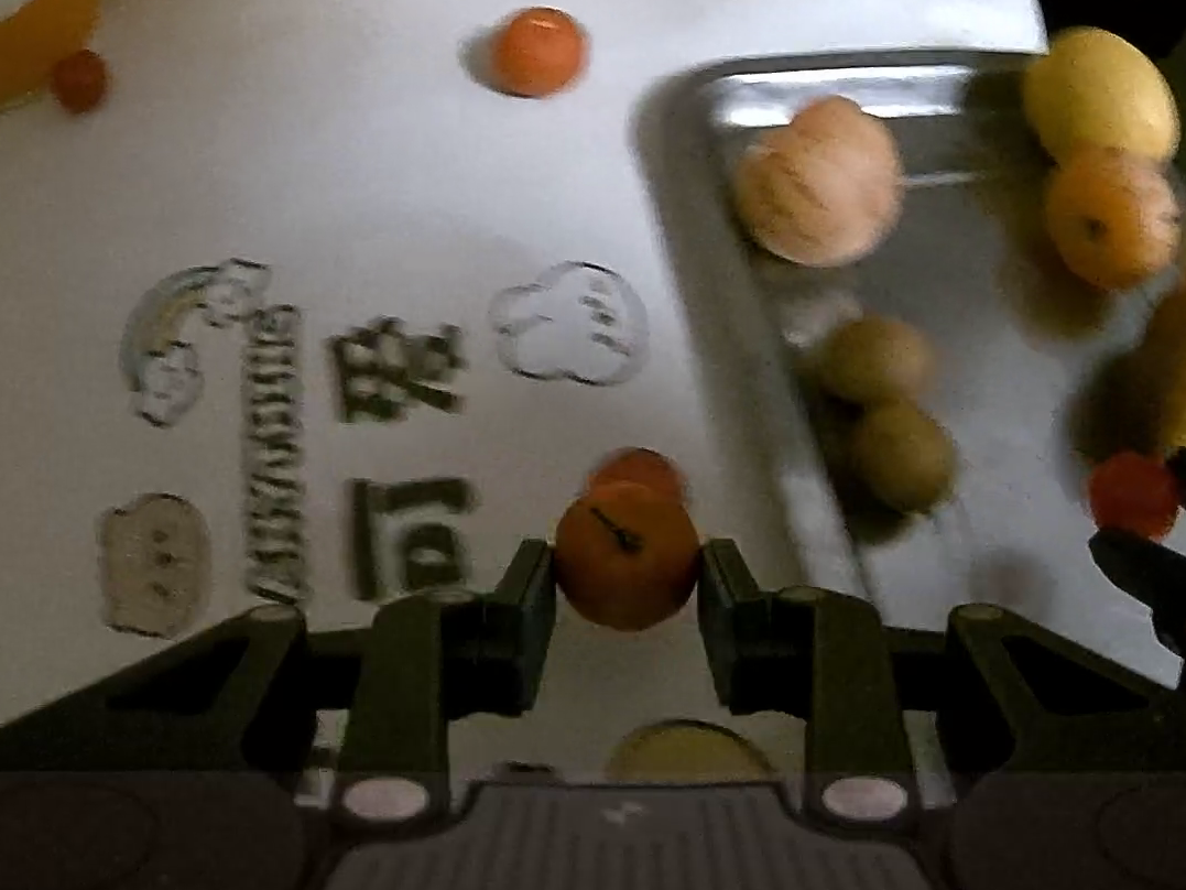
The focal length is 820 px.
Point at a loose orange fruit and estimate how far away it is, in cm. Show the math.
Location: (540, 49)
Edge pixels: (492, 52), (585, 52)
Size in the image = 585 - 492 = 93 px
True size ≈ 3.1 cm
Distance from the camera = focal length * true size / size in the image = 820 * 3.1 / 93 = 27.3 cm
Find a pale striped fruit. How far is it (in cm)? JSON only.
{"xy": [817, 195], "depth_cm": 21.1}
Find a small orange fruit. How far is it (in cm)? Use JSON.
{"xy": [623, 559], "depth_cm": 14.2}
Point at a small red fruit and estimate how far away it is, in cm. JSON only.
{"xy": [80, 78], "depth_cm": 24.6}
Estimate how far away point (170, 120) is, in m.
0.257
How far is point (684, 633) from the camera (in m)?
0.189
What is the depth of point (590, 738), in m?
0.175
